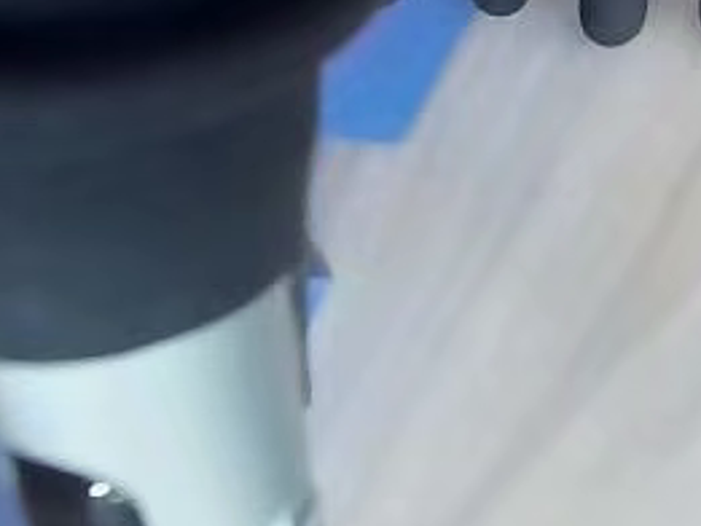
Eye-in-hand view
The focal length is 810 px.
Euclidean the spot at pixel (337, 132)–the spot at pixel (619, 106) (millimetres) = 68
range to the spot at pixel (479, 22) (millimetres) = 176
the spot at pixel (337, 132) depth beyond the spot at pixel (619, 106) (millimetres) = 41
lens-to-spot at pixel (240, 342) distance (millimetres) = 72
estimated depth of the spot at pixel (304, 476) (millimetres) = 83
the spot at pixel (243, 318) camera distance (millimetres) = 71
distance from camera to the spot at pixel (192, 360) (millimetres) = 71
